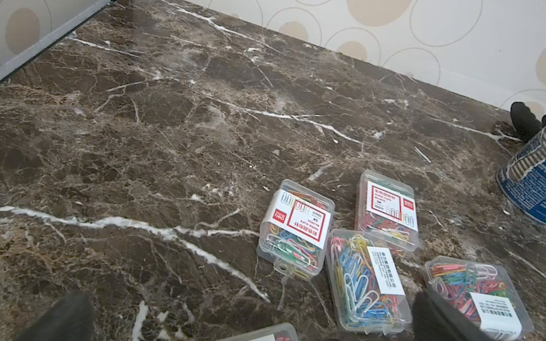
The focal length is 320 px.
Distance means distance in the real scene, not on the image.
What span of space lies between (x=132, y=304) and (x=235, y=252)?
83 millimetres

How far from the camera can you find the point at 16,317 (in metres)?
0.201

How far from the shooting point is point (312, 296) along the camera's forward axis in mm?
271

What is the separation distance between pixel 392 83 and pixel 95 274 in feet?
1.583

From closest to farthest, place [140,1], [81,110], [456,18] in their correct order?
[81,110] → [140,1] → [456,18]

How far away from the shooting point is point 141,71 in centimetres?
37.3

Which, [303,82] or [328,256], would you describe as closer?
[328,256]

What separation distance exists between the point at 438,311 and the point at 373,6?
1.769 feet

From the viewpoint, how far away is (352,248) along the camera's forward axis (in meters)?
0.279

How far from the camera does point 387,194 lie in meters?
0.327

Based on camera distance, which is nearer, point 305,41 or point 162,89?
point 162,89

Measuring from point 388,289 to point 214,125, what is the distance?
0.220m

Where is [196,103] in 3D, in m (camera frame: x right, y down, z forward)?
(-0.091, -0.074, 0.366)

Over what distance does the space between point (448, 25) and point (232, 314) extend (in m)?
0.541

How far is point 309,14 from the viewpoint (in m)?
0.545

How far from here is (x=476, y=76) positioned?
58.5 cm

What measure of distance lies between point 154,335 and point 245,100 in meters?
0.258

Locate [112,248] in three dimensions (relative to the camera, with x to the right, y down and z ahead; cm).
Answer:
(-12.2, 5.4, 24.2)

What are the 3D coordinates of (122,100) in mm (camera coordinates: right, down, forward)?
(-166, -73, 335)

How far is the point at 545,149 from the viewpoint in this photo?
37.8cm

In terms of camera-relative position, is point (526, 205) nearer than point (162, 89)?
No

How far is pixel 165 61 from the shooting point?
1.302 ft

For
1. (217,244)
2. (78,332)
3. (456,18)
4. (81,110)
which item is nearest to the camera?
(78,332)
